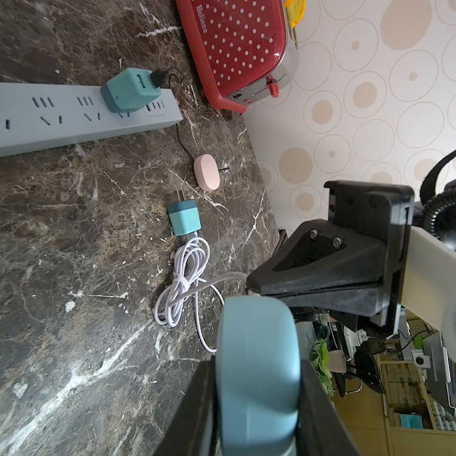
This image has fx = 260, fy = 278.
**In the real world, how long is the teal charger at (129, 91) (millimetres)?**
Taking its longest dimension, the teal charger at (129, 91) measures about 53 mm.

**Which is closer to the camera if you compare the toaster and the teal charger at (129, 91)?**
Looking at the toaster and the teal charger at (129, 91), the camera sits closer to the teal charger.

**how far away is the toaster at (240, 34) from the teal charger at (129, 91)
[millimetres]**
The distance of the teal charger at (129, 91) from the toaster at (240, 34) is about 305 mm.

